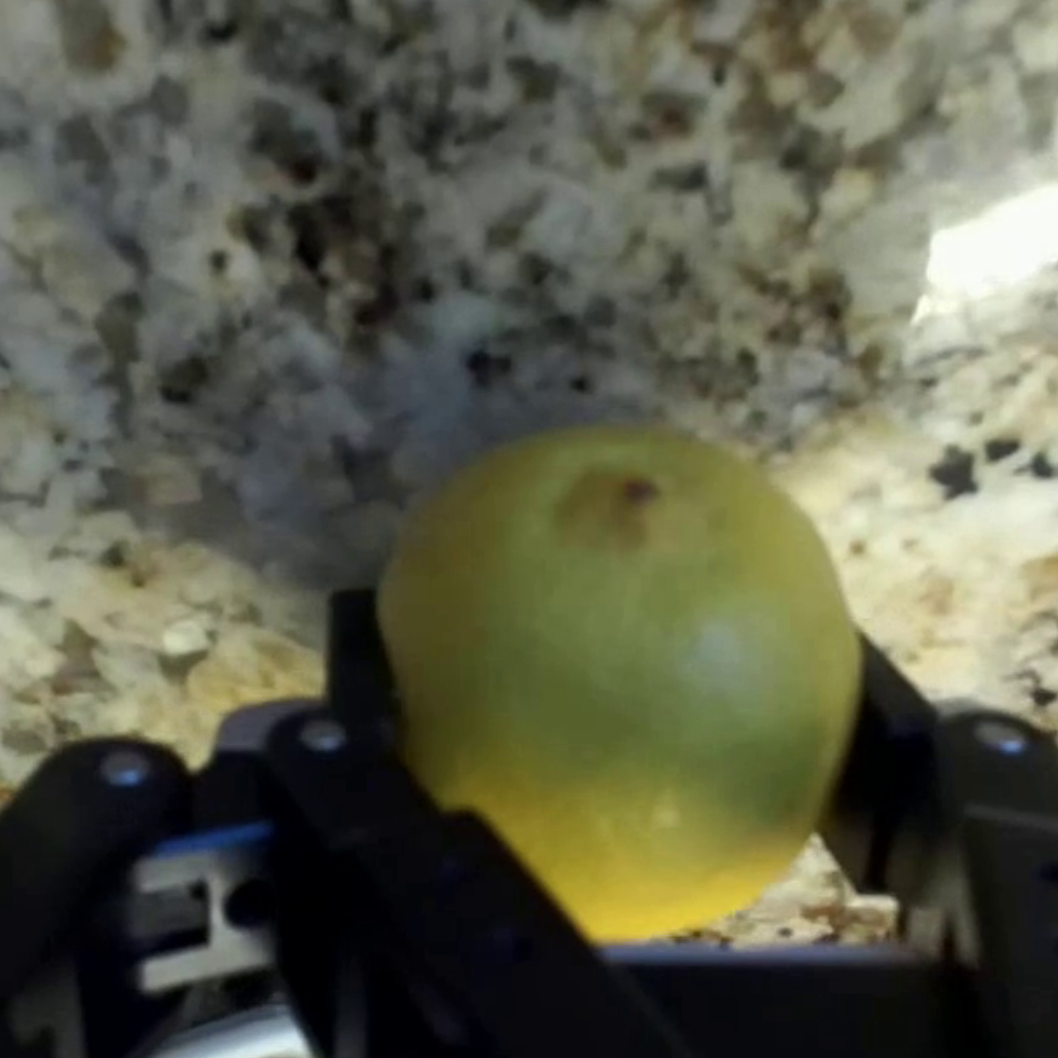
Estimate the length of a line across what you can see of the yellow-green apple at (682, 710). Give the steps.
Real size ≈ 5.5 cm
Opposite edges: (438, 490), (817, 832)
Size in pixels = √((817 − 438)² + (832 − 490)²) = 510 px
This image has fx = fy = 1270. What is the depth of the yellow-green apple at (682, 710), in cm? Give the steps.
Distance from the camera = focal length × real size ÷ size in pixels = 1270 × 5.5 ÷ 510 = 13.7 cm
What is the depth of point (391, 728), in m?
0.132
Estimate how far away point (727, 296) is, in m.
0.152
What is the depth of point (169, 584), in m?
0.182
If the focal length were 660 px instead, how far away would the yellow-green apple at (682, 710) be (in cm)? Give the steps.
Distance from the camera = focal length × real size ÷ size in pixels = 660 × 5.5 ÷ 510 = 7.1 cm
